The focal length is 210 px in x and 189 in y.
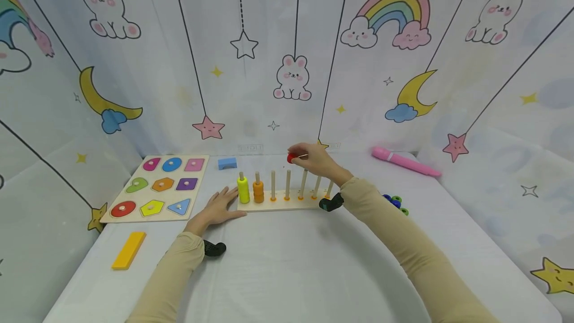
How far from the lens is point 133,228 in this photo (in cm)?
53.6

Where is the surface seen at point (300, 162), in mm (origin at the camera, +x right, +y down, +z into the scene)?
(36, 4, 511)

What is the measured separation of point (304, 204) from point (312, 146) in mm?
222

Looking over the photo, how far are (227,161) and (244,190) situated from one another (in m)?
0.20

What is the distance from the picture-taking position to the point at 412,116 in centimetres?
73.0

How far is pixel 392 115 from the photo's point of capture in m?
0.73

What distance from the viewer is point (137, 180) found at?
66.3cm

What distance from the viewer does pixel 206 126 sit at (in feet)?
2.28

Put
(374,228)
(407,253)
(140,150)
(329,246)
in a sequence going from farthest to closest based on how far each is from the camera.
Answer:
(140,150) → (329,246) → (374,228) → (407,253)

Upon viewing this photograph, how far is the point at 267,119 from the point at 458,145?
0.61 m

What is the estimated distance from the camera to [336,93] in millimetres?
659

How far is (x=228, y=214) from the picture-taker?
0.55 metres

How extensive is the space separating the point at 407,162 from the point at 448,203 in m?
0.19

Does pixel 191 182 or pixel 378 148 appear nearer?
pixel 191 182

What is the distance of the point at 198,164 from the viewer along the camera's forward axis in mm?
733

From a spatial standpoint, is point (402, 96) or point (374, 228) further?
point (402, 96)

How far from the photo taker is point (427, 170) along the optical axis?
744 millimetres

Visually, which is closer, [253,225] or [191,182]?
[253,225]

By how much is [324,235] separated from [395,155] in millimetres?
454

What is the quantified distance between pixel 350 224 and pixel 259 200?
0.855 feet

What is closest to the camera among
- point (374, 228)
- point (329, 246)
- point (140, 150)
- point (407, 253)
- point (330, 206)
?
point (407, 253)

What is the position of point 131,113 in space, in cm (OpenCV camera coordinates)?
(-46.8, -16.2, 64.1)

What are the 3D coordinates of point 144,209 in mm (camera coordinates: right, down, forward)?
(-384, 147, 576)
